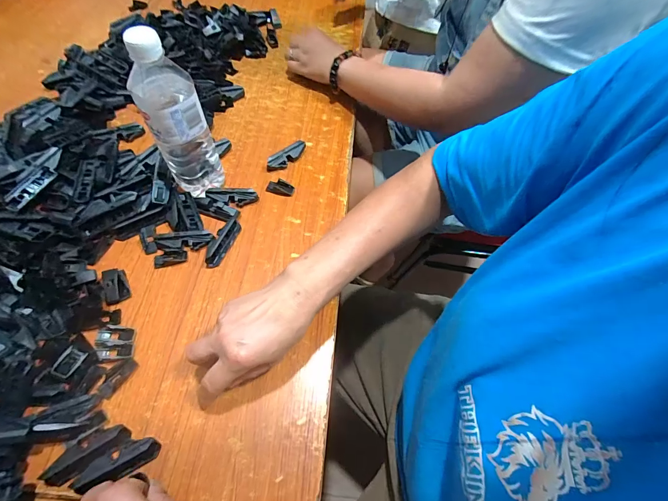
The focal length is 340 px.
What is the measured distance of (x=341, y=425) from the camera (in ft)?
3.096

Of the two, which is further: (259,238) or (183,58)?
(183,58)

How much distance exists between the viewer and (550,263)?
0.727 feet

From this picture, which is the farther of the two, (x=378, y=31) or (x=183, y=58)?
(x=378, y=31)

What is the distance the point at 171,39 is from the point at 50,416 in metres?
0.624

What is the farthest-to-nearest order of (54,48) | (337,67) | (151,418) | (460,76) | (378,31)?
1. (378,31)
2. (54,48)
3. (337,67)
4. (460,76)
5. (151,418)

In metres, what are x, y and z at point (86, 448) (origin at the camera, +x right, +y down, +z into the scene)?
(-0.233, 0.187, 0.318)

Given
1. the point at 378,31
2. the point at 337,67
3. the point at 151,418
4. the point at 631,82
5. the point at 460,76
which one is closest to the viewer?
the point at 631,82

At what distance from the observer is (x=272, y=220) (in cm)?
48.0

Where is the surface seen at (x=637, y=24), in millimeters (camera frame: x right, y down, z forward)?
(326, -242, 362)

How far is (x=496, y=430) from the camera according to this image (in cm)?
23.0

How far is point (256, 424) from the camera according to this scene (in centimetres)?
34.6

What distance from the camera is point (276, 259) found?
0.448 m

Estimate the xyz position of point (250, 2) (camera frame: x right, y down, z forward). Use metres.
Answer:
(-0.215, -0.642, 0.875)

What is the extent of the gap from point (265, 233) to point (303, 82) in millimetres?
346

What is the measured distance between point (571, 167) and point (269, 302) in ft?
0.860

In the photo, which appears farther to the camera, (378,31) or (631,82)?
(378,31)

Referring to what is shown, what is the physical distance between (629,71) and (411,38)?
817 mm

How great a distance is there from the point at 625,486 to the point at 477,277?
164 mm

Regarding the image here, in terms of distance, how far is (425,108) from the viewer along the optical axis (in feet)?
1.571

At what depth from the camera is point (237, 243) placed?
457 millimetres

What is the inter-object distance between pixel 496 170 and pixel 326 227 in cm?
24.3

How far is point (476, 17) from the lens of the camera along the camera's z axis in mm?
505
